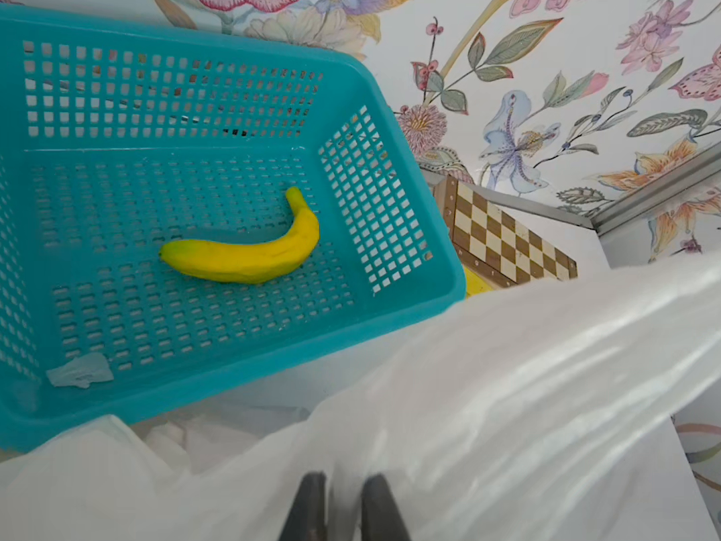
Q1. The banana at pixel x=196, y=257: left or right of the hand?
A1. The banana at pixel x=196, y=257? left.

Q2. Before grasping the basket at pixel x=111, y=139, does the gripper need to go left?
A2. Yes

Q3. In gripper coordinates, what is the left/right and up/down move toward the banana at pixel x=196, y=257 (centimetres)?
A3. Shift 11.5 centimetres to the left and 8.5 centimetres down.

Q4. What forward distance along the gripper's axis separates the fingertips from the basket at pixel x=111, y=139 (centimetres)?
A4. Looks like 32.9 centimetres.

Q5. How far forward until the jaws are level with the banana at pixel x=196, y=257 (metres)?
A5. 0.262 metres.

